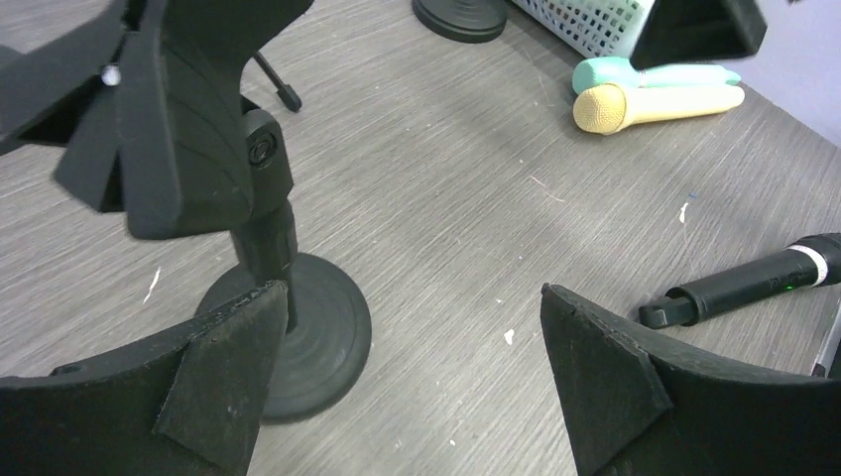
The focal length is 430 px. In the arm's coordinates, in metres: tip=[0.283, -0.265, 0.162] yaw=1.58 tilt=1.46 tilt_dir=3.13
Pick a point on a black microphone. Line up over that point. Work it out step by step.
Black microphone: at (804, 267)
Spot straight below the gripper: (372, 395)
Gap right in the image ≈ 0.345 m
Gap up in the image ≈ 0.106 m
Image right, in the arm's axes = (cos(yaw), sin(yaw)) = (cos(1.58), sin(1.58)) = (-0.009, 1.000)
Image up, in the arm's axes = (-sin(yaw), cos(yaw)) = (-1.000, -0.009)
Move = gap right · image right + gap up · image up = 0.345 · (-0.009, 1.000) + 0.106 · (-1.000, -0.009) = (-0.109, 0.344) m
Target = tip + move = (0.283, -0.265) + (-0.109, 0.344) = (0.174, 0.079) m
Distance to move = √((-0.109)² + 0.344²) = 0.361 m
Lined up already (within 0.02 m)? 0.361 ≥ 0.02, so no
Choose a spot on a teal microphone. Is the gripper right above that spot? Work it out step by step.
Teal microphone: at (603, 69)
Spot straight below the gripper: (372, 395)
Gap right in the image ≈ 0.208 m
Gap up in the image ≈ 0.311 m
Image right, in the arm's axes = (cos(yaw), sin(yaw)) = (cos(1.58), sin(1.58)) = (-0.009, 1.000)
Image up, in the arm's axes = (-sin(yaw), cos(yaw)) = (-1.000, -0.009)
Move = gap right · image right + gap up · image up = 0.208 · (-0.009, 1.000) + 0.311 · (-1.000, -0.009) = (-0.313, 0.205) m
Target = tip + move = (0.283, -0.265) + (-0.313, 0.205) = (-0.030, -0.060) m
Distance to move = √((-0.313)² + 0.205²) = 0.374 m
Lined up (within 0.02 m)? 0.374 ≥ 0.02, so no
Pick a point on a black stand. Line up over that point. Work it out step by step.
Black stand: at (468, 20)
Spot straight below the gripper: (372, 395)
Gap right in the image ≈ 0.079 m
Gap up in the image ≈ 0.392 m
Image right, in the arm's axes = (cos(yaw), sin(yaw)) = (cos(1.58), sin(1.58)) = (-0.009, 1.000)
Image up, in the arm's axes = (-sin(yaw), cos(yaw)) = (-1.000, -0.009)
Move = gap right · image right + gap up · image up = 0.079 · (-0.009, 1.000) + 0.392 · (-1.000, -0.009) = (-0.393, 0.075) m
Target = tip + move = (0.283, -0.265) + (-0.393, 0.075) = (-0.110, -0.190) m
Distance to move = √((-0.393)² + 0.075²) = 0.400 m
Lined up already (within 0.02 m)? 0.400 ≥ 0.02, so no
